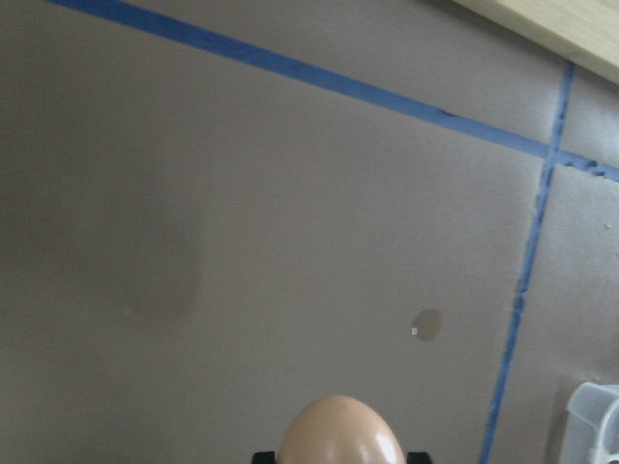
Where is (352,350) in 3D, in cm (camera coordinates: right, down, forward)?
(2.6, 7.1, 27.6)

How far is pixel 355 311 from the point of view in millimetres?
274

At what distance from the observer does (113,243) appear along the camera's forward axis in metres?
0.212

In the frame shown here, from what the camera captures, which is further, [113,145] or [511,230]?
[511,230]

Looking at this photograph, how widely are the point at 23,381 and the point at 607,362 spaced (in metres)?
0.433

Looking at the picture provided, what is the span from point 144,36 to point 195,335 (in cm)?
14.8

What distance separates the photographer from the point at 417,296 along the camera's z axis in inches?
11.52

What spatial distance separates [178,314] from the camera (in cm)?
22.9

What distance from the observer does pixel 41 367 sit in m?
0.204

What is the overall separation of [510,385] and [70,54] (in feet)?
1.152

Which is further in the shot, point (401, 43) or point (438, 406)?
point (438, 406)

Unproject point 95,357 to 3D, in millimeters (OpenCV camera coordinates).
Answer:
(-102, 58, 214)

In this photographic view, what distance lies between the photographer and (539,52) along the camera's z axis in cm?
31.5

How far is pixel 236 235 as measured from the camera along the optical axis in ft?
0.777

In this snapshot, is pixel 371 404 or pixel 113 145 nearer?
pixel 113 145

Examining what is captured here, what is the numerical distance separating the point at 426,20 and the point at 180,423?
269mm

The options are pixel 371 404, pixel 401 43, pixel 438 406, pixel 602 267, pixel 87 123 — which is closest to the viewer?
pixel 87 123

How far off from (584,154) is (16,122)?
0.372 metres

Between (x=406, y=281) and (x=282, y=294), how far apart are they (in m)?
0.085

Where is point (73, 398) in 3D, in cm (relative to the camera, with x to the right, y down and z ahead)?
(-11.2, 7.7, 21.1)

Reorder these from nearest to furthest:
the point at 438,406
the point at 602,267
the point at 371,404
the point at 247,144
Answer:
the point at 247,144, the point at 371,404, the point at 438,406, the point at 602,267

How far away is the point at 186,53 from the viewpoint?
0.216m

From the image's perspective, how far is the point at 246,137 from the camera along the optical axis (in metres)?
0.233
